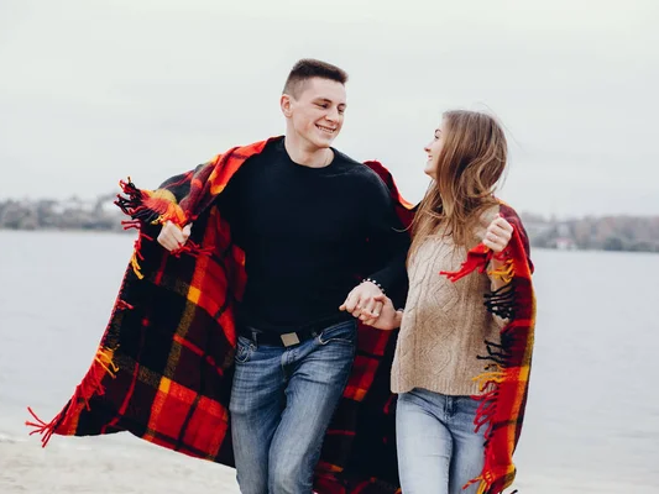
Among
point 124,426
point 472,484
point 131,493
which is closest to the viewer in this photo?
point 472,484

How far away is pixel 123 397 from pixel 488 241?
73.5 inches

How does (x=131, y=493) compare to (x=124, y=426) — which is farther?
(x=131, y=493)

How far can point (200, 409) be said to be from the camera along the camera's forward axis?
3.99 m

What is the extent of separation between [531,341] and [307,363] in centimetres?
90

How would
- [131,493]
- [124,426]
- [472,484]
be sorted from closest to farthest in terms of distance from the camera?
[472,484] < [124,426] < [131,493]

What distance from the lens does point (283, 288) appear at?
3.65m

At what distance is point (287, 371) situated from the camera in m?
3.66

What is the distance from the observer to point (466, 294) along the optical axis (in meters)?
3.27

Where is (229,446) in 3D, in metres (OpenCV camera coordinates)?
(-0.45, 0.89, 4.03)

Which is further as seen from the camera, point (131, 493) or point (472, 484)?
point (131, 493)

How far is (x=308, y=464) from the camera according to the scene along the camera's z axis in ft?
11.7

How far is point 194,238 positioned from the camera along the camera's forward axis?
12.7 ft

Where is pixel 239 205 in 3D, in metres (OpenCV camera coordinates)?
(-0.38, -0.18, 3.80)

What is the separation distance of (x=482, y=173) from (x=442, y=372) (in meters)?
0.75

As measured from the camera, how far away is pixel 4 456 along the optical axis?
686cm

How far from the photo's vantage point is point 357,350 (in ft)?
13.2

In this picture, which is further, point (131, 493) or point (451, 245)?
point (131, 493)

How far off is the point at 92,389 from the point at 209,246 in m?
0.82

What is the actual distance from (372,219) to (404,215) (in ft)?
0.70

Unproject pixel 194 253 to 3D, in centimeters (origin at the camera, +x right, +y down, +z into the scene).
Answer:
(-59, 3, 391)

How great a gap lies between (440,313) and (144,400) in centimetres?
151

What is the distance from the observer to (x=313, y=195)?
3.67 meters
